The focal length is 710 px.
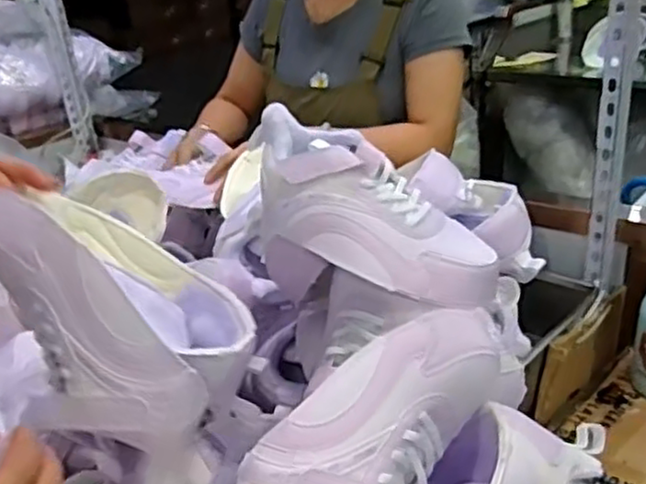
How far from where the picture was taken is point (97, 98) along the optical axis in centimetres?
186.9

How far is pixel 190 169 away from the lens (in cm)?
106.1

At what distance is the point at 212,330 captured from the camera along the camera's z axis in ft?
2.055

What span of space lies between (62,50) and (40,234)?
4.102 ft

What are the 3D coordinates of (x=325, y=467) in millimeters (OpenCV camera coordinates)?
(2, 138, 427)

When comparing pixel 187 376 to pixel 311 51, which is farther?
pixel 311 51

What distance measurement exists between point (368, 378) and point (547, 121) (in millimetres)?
2427

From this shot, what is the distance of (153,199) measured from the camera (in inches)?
36.61

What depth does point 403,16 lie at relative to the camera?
1107mm

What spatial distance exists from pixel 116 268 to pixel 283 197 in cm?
15.0

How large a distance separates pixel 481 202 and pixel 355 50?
36.7cm

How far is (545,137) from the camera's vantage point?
8.973ft

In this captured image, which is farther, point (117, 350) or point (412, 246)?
point (412, 246)

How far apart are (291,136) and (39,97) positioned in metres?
1.188

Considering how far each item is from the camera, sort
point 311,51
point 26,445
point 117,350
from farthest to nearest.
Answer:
1. point 311,51
2. point 117,350
3. point 26,445

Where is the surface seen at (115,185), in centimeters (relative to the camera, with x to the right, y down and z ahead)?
(-26.9, -7.1, 93.9)

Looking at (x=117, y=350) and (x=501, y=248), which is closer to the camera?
(x=117, y=350)

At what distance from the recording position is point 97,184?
0.939m

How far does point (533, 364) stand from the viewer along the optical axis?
29.62 inches

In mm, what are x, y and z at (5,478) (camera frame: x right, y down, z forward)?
(-170, 128, 379)

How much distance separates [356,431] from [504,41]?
2.574m

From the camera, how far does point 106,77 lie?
174.5 cm

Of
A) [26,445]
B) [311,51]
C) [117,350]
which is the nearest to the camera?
[26,445]
